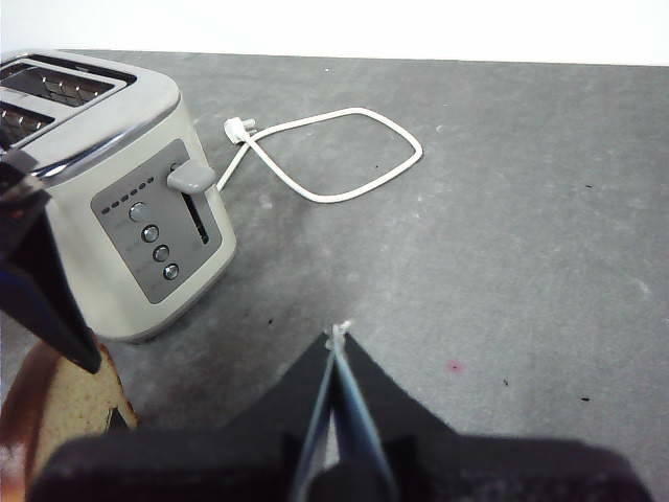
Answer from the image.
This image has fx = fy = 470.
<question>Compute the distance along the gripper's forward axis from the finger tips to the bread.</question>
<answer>Approximately 6.9 centimeters</answer>
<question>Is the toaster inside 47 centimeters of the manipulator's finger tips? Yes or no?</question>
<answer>Yes</answer>
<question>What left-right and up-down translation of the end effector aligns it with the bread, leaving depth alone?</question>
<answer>Left by 13.6 centimeters, down by 7.8 centimeters</answer>
